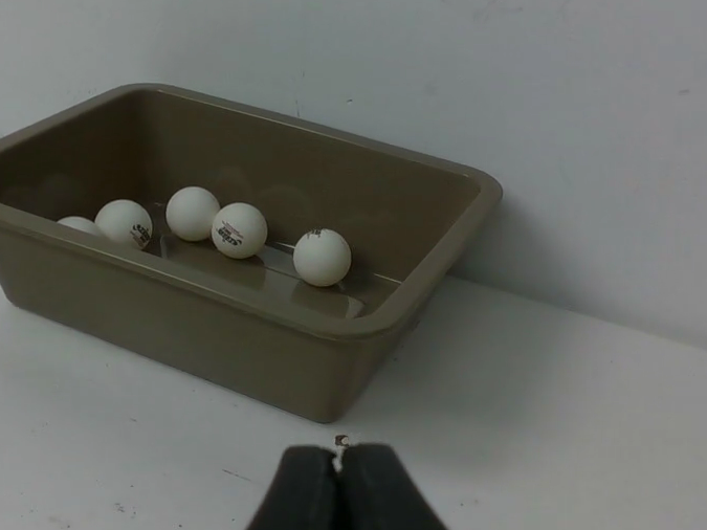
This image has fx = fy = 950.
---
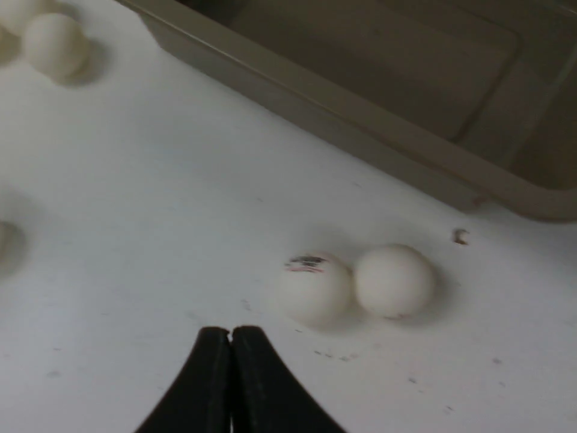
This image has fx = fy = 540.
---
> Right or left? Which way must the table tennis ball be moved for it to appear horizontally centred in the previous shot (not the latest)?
right
